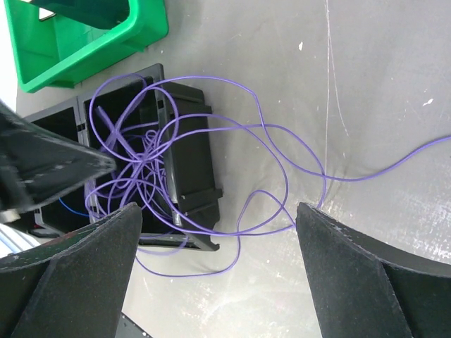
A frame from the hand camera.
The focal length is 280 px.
**Question:** left or right for the green bin seen at (x=58, y=51)
A: right
B: left
**Answer:** B

**Question:** how far do I still have to push forward to be even with the green bin seen at (x=58, y=51)
A: 33.9 cm
B: 16.6 cm
**Answer:** A

